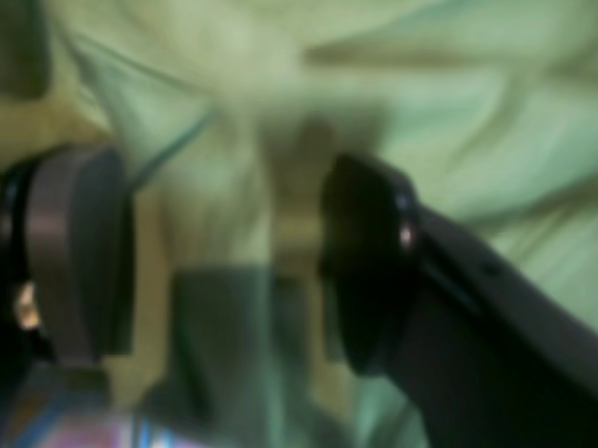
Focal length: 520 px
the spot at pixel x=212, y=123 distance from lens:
11.8 cm.
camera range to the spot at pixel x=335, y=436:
12.9 cm.
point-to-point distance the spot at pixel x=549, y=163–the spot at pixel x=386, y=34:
5.3 cm.
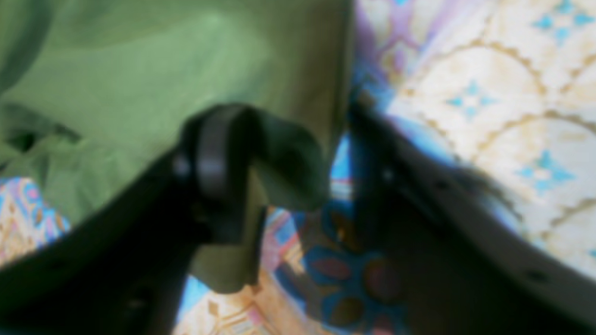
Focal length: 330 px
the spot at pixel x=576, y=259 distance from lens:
9.3 cm.
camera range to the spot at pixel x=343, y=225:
12.4 cm.
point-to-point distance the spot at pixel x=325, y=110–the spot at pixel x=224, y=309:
11.1 cm.
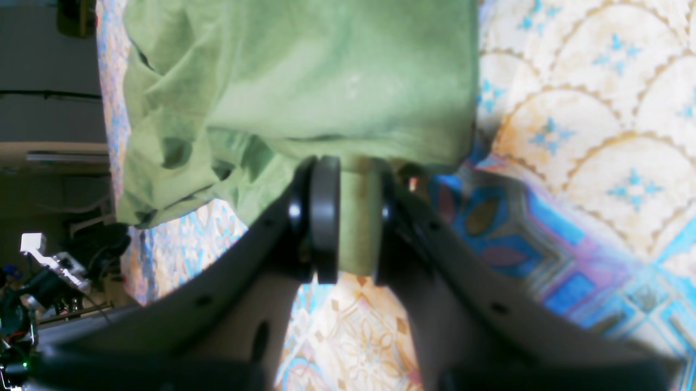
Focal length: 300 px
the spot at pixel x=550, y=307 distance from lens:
10.7 cm.
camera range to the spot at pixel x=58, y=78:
182.5 cm.
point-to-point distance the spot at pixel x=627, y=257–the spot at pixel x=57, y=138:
271.2 cm.
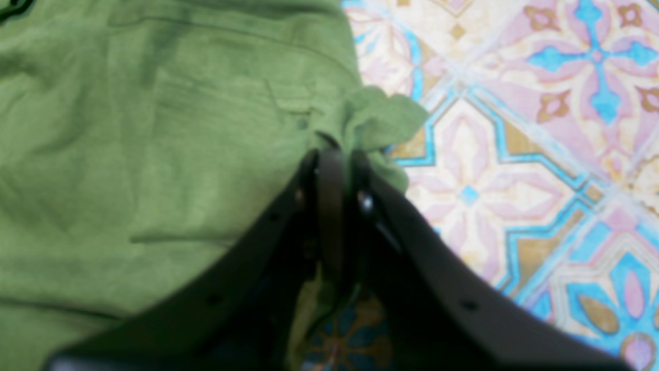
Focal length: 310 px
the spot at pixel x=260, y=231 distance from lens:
8.0 cm.
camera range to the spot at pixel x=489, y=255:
12.9 cm.
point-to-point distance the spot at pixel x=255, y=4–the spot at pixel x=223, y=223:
10.6 cm.
